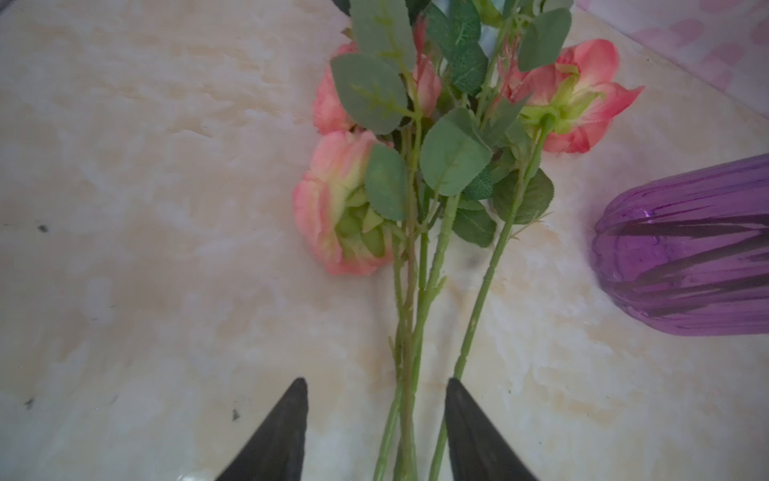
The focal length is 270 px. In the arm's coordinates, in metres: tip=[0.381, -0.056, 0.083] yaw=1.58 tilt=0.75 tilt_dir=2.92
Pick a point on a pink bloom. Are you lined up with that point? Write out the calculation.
Pink bloom: pixel (335, 174)
Where the gripper would land if lowered straight down: (346, 361)
Error right in the picture ≈ -0.014 m
Error up in the picture ≈ 0.091 m
Picture right, in the arm's axes = (cos(yaw), sin(yaw)) = (cos(1.58), sin(1.58)) = (-0.009, 1.000)
Picture up, in the arm's axes = (-sin(yaw), cos(yaw)) = (-1.000, -0.009)
Move = error right · picture right + error up · picture up = -0.014 · (-0.009, 1.000) + 0.091 · (-1.000, -0.009) = (-0.091, -0.015) m
Goal = tip + move = (0.381, -0.056) + (-0.091, -0.015) = (0.290, -0.071) m
Length of the move = √((-0.091)² + (-0.015)²) = 0.092 m
Lined up (within 0.02 m)? 0.092 ≥ 0.02, so no
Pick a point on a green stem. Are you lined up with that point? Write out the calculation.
Green stem: pixel (546, 131)
Where the gripper would land if lowered straight down: (346, 361)
Error right in the picture ≈ 0.146 m
Error up in the picture ≈ 0.153 m
Picture right, in the arm's axes = (cos(yaw), sin(yaw)) = (cos(1.58), sin(1.58)) = (-0.009, 1.000)
Picture up, in the arm's axes = (-sin(yaw), cos(yaw)) = (-1.000, -0.009)
Move = error right · picture right + error up · picture up = 0.146 · (-0.009, 1.000) + 0.153 · (-1.000, -0.009) = (-0.154, 0.145) m
Goal = tip + move = (0.381, -0.056) + (-0.154, 0.145) = (0.227, 0.089) m
Length of the move = √((-0.154)² + 0.145²) = 0.212 m
Lined up (within 0.02 m)? 0.212 ≥ 0.02, so no
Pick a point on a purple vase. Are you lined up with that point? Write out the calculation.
Purple vase: pixel (679, 259)
Where the gripper would land if lowered straight down: (346, 361)
Error right in the picture ≈ 0.193 m
Error up in the picture ≈ 0.055 m
Picture right, in the arm's axes = (cos(yaw), sin(yaw)) = (cos(1.58), sin(1.58)) = (-0.009, 1.000)
Picture up, in the arm's axes = (-sin(yaw), cos(yaw)) = (-1.000, -0.009)
Move = error right · picture right + error up · picture up = 0.193 · (-0.009, 1.000) + 0.055 · (-1.000, -0.009) = (-0.057, 0.193) m
Goal = tip + move = (0.381, -0.056) + (-0.057, 0.193) = (0.324, 0.137) m
Length of the move = √((-0.057)² + 0.193²) = 0.201 m
Lined up (within 0.02 m)? 0.201 ≥ 0.02, so no
